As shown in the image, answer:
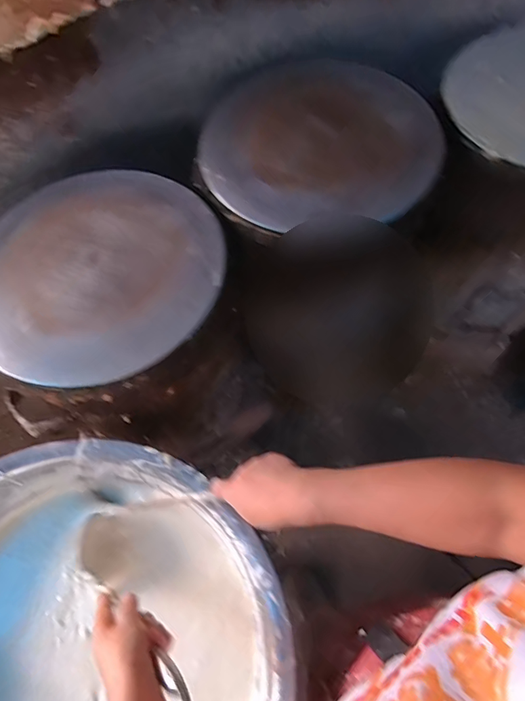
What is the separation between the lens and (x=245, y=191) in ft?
2.265

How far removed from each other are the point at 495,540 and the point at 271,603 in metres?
0.310

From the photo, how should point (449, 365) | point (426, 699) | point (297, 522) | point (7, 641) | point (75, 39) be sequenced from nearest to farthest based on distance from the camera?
point (426, 699) < point (297, 522) < point (7, 641) < point (75, 39) < point (449, 365)

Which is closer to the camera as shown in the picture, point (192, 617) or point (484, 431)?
point (192, 617)

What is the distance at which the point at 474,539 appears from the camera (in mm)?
354

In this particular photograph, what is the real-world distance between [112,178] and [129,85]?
0.768 feet

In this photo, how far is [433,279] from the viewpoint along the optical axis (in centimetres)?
98.2

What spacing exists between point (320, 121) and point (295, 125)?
0.042 m

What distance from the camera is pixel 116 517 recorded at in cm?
65.6

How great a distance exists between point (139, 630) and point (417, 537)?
11.48 inches

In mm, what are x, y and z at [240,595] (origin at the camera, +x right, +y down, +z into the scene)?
(-33, 356, 621)

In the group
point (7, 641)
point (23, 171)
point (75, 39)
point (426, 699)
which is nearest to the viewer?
point (426, 699)

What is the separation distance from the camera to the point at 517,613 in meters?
0.265

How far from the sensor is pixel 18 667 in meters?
0.588

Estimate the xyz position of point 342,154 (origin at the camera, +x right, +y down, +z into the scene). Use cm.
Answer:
(12.4, -30.3, 70.1)

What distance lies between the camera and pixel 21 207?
0.716 meters

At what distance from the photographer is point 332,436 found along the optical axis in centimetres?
138.1

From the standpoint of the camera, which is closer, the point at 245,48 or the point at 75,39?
the point at 75,39

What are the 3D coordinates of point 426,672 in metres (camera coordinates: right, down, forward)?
(0.099, 0.195, 0.258)

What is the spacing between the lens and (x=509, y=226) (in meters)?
0.809

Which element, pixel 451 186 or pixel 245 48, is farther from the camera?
pixel 245 48

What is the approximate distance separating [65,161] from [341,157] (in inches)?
21.23

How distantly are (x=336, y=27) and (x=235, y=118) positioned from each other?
330mm
